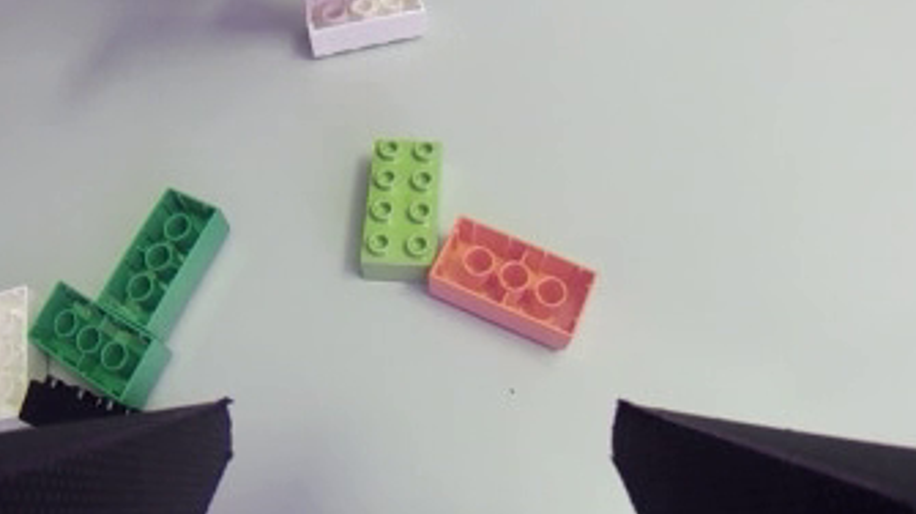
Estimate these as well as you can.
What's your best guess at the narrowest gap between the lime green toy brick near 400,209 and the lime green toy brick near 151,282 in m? approx. 0.063 m
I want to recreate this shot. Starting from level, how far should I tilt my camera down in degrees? approx. 65°
